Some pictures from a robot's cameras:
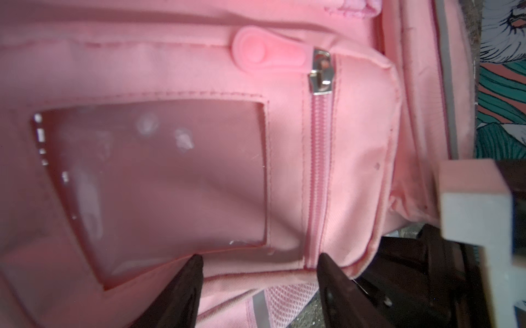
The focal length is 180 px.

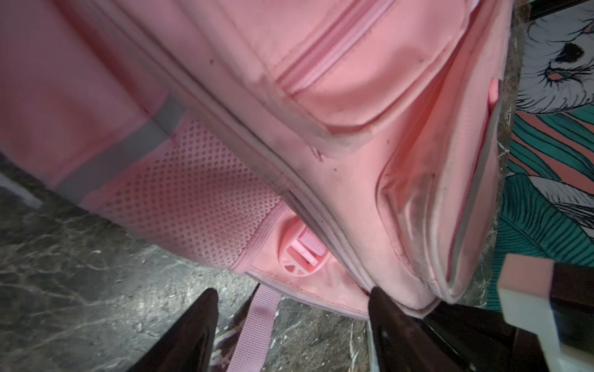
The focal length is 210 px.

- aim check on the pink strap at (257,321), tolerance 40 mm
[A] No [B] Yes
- A
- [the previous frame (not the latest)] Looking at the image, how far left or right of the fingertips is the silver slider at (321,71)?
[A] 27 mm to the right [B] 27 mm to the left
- A
